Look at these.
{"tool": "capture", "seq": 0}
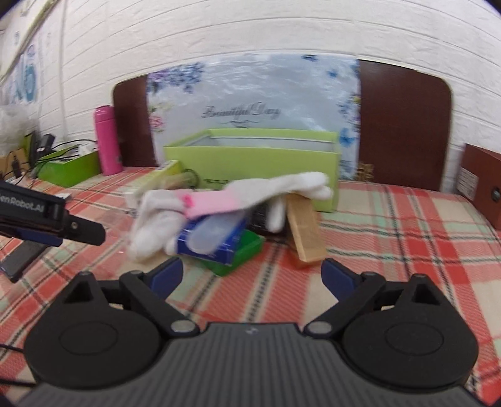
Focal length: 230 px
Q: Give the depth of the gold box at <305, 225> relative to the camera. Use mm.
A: 239 mm.
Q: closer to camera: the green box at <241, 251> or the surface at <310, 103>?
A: The green box at <241, 251>.
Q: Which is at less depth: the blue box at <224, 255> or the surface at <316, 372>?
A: The surface at <316, 372>.
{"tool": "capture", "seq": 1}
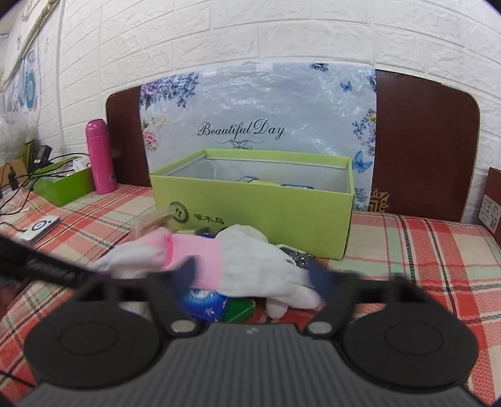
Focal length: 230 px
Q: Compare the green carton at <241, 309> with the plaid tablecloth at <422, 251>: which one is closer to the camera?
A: The green carton.
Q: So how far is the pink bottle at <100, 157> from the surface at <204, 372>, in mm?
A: 620 mm.
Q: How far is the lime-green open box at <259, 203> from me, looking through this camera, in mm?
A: 271 mm.
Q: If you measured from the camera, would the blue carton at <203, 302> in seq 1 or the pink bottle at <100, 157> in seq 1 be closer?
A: The blue carton.
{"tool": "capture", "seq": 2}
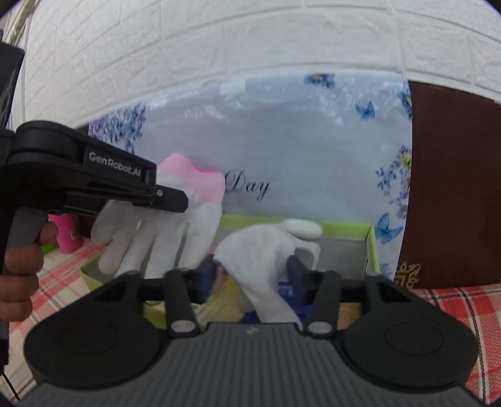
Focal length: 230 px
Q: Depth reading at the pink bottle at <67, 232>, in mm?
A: 400 mm.
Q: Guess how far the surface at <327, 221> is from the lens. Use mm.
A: 247 mm.
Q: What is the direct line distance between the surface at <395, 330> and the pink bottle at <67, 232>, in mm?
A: 572 mm.
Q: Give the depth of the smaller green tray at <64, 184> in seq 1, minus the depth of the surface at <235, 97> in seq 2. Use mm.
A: 220 mm.
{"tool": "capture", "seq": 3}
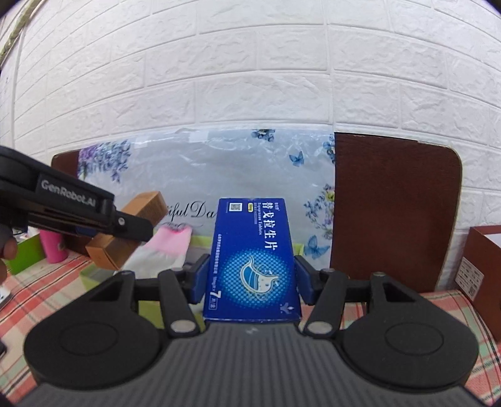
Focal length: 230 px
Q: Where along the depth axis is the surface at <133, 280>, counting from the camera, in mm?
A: 79 mm.
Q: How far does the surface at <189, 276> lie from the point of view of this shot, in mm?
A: 101 mm.
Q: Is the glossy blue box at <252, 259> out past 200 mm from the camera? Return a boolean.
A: False
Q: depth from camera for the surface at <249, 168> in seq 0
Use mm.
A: 335 mm.
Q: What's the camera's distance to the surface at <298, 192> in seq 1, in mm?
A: 246 mm.
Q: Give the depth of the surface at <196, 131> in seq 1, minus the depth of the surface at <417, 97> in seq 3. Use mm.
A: 194 mm.
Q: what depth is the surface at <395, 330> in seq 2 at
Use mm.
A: 47 mm.
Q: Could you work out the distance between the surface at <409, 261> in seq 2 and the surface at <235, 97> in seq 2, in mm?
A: 280 mm.
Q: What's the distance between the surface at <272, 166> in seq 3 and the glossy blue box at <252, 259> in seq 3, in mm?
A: 195 mm.
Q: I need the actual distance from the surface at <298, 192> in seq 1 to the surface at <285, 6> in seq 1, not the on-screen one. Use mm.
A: 349 mm.
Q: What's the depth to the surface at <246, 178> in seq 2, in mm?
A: 264 mm.
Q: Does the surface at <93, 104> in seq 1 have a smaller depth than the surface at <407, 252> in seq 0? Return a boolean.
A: False
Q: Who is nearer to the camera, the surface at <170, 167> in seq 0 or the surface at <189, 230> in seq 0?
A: The surface at <189, 230> in seq 0.
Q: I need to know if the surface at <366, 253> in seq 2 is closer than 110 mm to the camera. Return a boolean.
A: False
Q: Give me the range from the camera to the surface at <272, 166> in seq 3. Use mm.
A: 307 mm.
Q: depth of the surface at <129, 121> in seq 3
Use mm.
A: 364 mm.
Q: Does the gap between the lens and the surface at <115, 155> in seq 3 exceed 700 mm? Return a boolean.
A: False
